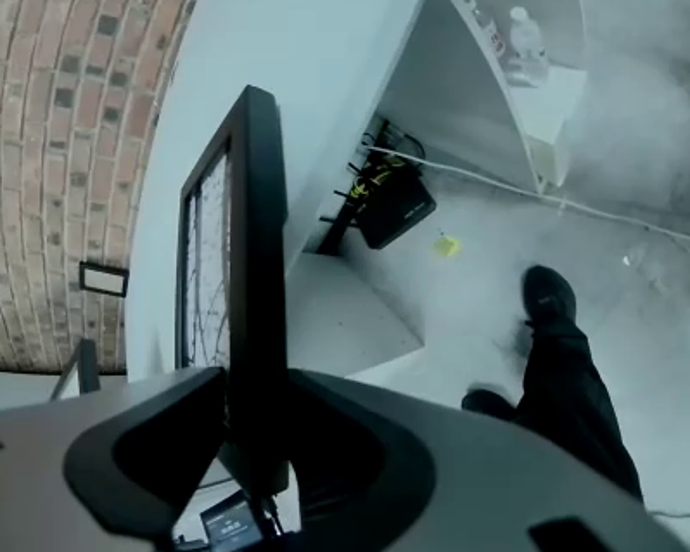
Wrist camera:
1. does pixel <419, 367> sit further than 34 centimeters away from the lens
yes
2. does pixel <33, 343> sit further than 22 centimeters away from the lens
yes
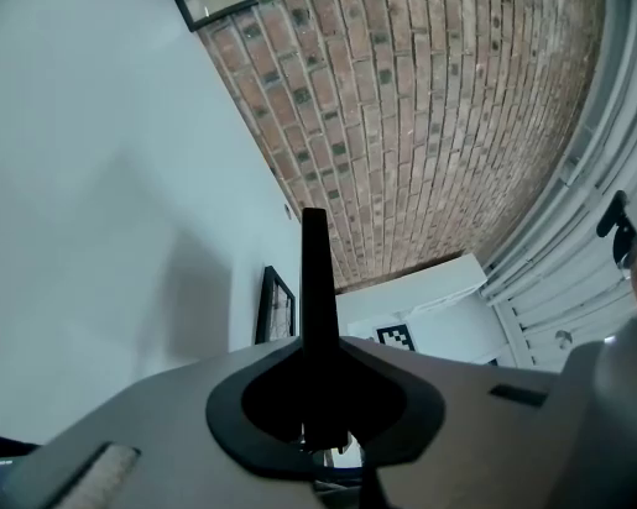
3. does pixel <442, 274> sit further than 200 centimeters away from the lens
no
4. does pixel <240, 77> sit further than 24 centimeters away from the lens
yes
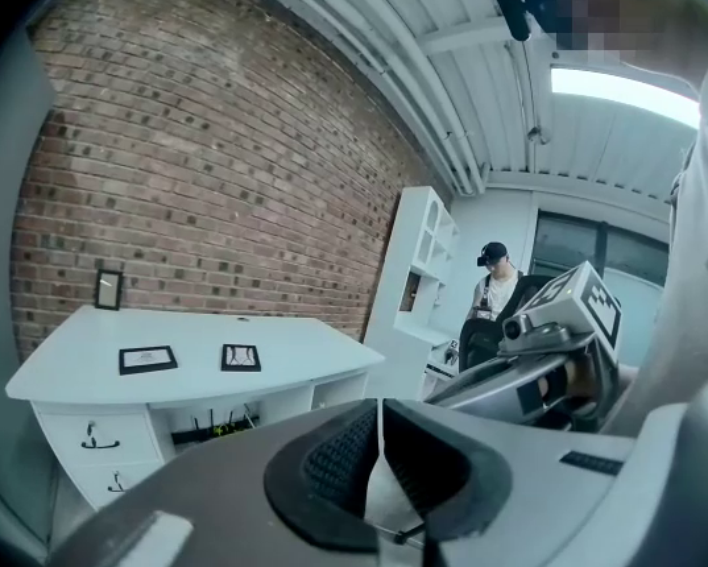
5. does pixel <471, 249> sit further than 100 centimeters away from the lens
yes
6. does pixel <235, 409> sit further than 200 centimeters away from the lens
no
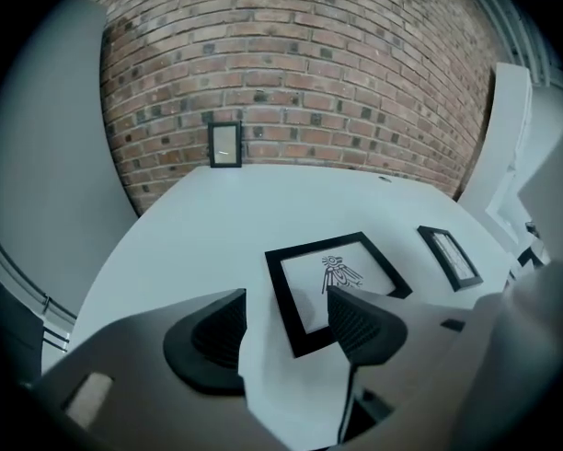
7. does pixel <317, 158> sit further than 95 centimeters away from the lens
no
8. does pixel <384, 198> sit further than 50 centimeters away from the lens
no
